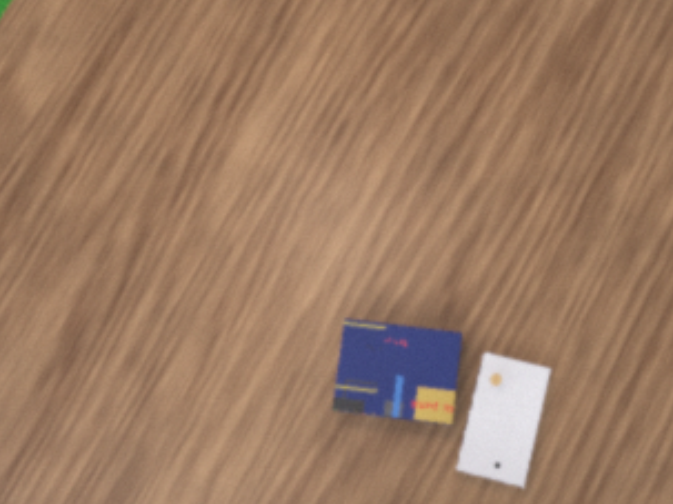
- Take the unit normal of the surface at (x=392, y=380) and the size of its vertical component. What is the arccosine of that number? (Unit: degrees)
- 0 degrees
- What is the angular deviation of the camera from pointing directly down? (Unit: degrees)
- 13 degrees
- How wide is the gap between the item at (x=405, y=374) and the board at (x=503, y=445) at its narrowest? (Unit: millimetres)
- 13 millimetres
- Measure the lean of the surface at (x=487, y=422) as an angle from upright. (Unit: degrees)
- 89 degrees
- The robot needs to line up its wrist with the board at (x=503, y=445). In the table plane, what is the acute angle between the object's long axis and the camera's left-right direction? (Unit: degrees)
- 75 degrees
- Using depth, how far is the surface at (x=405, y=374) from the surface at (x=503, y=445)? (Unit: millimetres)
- 104 millimetres
